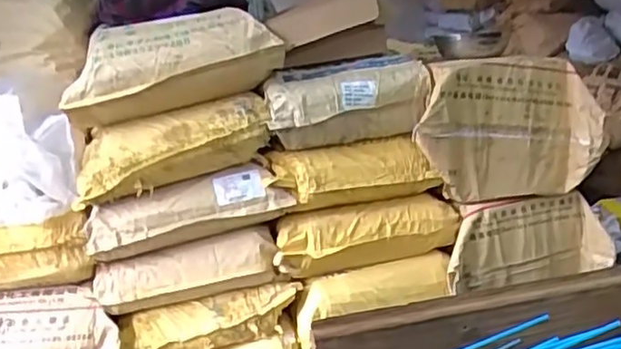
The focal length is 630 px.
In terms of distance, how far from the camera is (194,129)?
1.298 metres

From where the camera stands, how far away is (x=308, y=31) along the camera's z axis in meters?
1.356

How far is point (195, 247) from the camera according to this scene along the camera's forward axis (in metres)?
1.362

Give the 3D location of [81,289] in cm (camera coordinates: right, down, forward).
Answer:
(-47.8, 24.1, 132.5)

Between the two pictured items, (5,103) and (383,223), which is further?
(383,223)

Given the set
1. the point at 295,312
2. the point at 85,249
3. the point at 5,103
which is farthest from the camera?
the point at 295,312

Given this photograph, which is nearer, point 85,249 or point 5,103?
point 5,103

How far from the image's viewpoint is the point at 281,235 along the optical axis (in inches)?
54.79

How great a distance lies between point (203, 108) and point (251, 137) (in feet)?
0.382

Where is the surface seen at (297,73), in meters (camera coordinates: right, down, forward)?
(-0.027, -0.221, 1.383)

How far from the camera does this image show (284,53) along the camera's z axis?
1.365 metres

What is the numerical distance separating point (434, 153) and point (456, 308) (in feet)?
3.093

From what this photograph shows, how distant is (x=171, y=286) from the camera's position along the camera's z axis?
135.7 cm

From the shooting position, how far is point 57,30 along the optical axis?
55.94 inches

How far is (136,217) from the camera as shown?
50.82 inches

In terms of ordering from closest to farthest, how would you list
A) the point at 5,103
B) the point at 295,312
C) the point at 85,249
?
1. the point at 5,103
2. the point at 85,249
3. the point at 295,312

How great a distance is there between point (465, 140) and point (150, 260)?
28.74 inches

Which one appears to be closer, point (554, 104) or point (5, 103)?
point (5, 103)

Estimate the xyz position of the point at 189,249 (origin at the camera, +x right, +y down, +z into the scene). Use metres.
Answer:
(-0.262, 0.163, 1.365)

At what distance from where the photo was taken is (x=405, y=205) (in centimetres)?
142.9

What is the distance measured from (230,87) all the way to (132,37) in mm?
219

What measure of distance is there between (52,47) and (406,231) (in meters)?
0.899

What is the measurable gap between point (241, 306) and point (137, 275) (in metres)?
0.235
